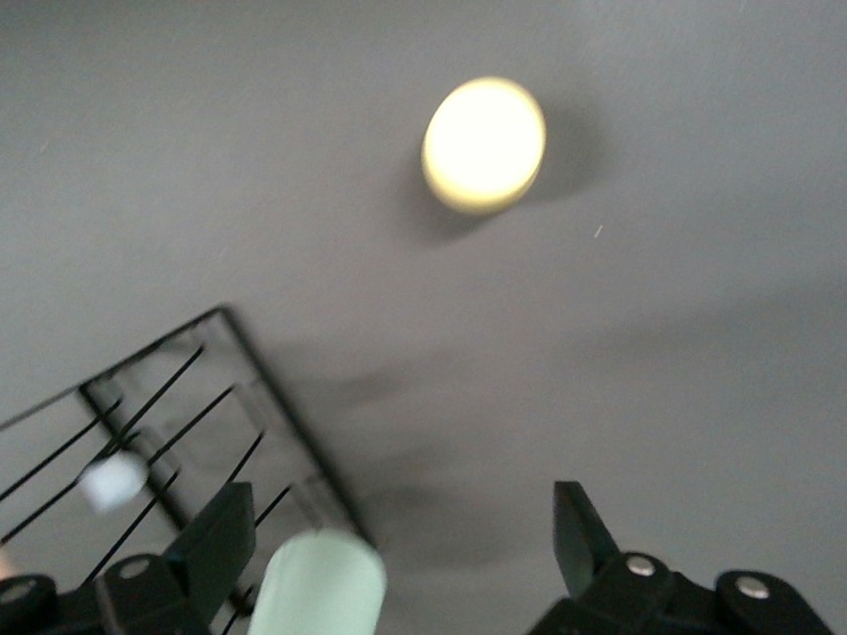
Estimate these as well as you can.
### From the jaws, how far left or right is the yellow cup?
right by 0.040 m

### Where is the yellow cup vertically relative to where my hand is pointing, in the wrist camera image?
up by 0.134 m

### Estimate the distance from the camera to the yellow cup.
0.247 m

